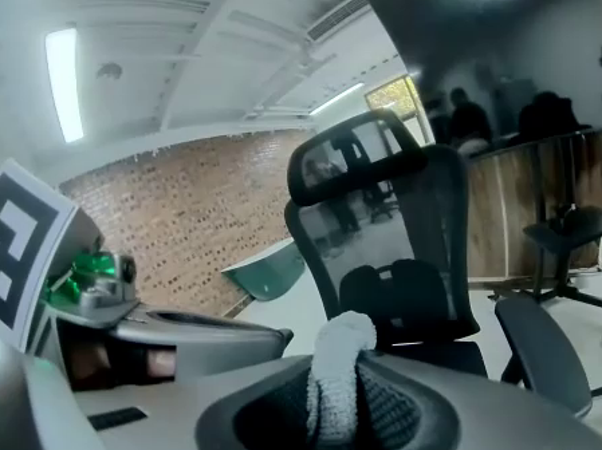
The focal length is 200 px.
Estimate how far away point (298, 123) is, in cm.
379.7
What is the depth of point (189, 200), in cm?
241.1
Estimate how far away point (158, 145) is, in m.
2.047
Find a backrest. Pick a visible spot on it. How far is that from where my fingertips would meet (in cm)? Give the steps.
Where the fingertips would meet: pixel (317, 349), depth ≈ 10.7 cm
Backrest: pixel (377, 209), depth ≈ 49.0 cm
Ahead = object depth - fingertip depth = 49.0 - 10.7 = 38.3 cm
Right of the fingertips ≈ 12.5 cm
Down from the fingertips ≈ -16.5 cm
Total distance = √(ahead² + right² + down²) = √(38.3² + 12.5² + (-16.5)²) = 43.5 cm
